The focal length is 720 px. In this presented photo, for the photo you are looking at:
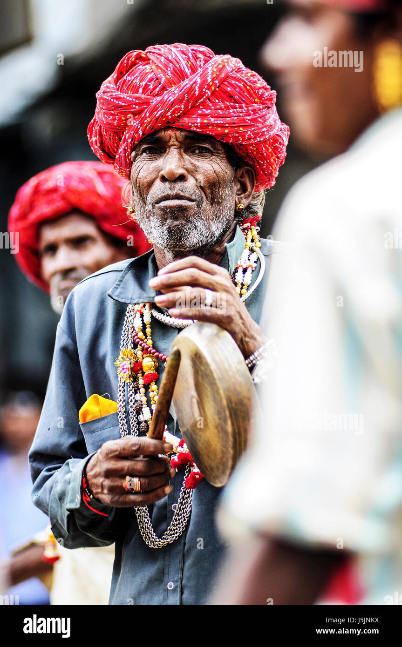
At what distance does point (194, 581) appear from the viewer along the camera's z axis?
2.32 metres

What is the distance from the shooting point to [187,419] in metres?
1.96

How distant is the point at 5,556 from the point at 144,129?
229 cm

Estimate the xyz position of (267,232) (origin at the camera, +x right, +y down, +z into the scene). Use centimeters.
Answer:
(35, -48, 378)

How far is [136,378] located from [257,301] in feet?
1.63

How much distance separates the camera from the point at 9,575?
3.51 metres

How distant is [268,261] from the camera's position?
2.60 meters

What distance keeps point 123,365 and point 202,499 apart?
535 millimetres

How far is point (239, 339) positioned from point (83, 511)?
2.74ft

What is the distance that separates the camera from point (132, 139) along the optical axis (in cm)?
261

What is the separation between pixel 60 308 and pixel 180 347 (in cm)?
219

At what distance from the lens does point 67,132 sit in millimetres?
3986

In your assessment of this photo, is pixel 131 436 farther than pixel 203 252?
No

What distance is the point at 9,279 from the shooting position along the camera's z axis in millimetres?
4246

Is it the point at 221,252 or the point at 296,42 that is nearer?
the point at 296,42

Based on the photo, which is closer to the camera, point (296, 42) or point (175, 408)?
point (296, 42)

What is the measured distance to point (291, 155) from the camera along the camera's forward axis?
3.70 meters

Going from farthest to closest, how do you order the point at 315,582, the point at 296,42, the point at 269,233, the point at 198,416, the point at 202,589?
the point at 269,233 > the point at 202,589 > the point at 198,416 > the point at 296,42 > the point at 315,582

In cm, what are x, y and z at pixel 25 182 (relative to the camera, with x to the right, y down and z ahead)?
(-97, -79, 400)

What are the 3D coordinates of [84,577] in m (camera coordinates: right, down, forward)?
(-0.53, 1.14, 3.24)

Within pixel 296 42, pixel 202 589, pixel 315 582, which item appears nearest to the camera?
pixel 315 582

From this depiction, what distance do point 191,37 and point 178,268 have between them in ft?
6.06

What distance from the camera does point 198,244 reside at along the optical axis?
2.55 metres
